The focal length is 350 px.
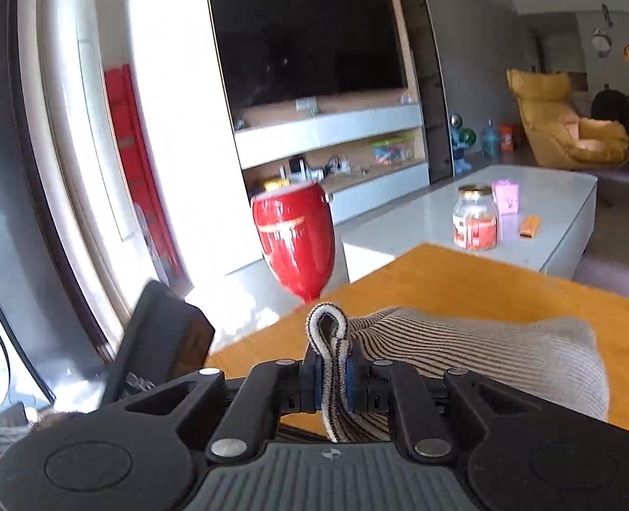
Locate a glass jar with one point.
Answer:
(475, 224)

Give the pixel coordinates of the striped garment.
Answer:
[489, 348]

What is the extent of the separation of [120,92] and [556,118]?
9.751ft

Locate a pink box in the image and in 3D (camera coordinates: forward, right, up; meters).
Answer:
[505, 197], at (0.936, 0.581, 0.181)

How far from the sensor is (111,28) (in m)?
1.51

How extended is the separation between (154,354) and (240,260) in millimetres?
1960

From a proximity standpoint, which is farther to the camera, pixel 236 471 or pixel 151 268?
pixel 151 268

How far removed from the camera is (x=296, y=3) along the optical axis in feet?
6.41

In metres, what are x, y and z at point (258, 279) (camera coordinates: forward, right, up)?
(1.876, -0.305, -0.129)

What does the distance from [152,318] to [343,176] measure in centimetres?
255.8

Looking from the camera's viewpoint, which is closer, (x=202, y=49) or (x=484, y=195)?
(x=484, y=195)

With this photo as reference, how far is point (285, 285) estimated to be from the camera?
121.3 cm

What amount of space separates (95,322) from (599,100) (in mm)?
4455

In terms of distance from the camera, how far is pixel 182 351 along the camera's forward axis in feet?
0.61

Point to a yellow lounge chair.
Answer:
(559, 121)

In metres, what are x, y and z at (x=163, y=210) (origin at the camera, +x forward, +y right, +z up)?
(1.958, -0.916, 0.277)

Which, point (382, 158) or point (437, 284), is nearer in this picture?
point (437, 284)

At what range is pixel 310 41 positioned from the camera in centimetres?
210.1

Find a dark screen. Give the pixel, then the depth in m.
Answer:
(304, 38), 2.069 m

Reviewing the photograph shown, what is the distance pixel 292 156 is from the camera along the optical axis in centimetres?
239.6

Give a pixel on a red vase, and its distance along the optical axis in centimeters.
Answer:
(297, 241), 110.3 centimeters

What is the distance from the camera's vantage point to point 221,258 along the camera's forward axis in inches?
81.31

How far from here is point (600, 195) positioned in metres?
1.99
